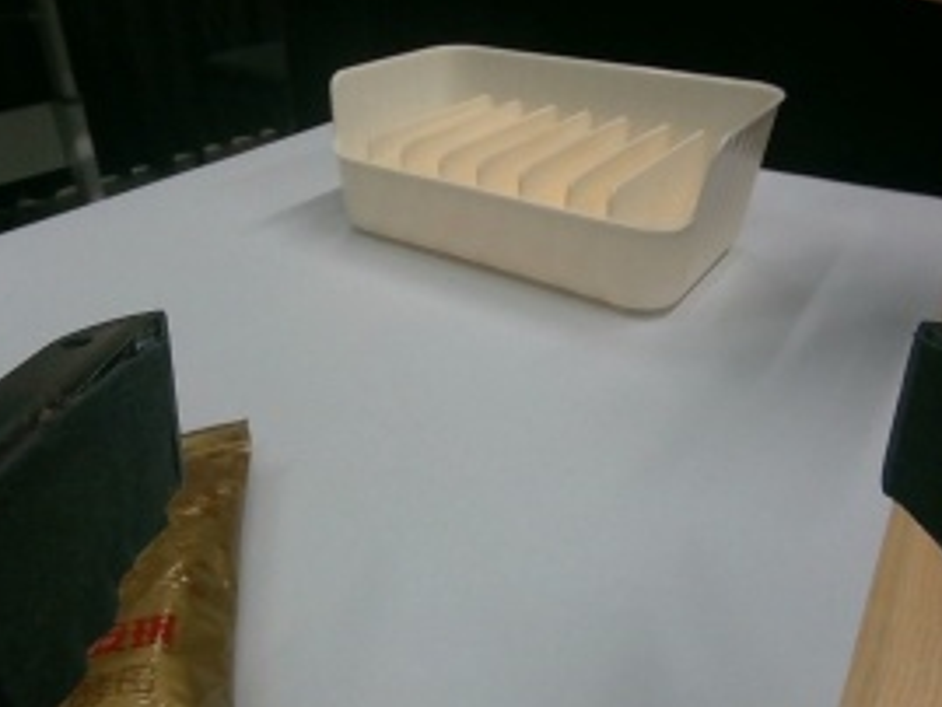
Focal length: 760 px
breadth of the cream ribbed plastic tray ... 23.9 centimeters
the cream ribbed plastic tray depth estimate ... 40.7 centimeters
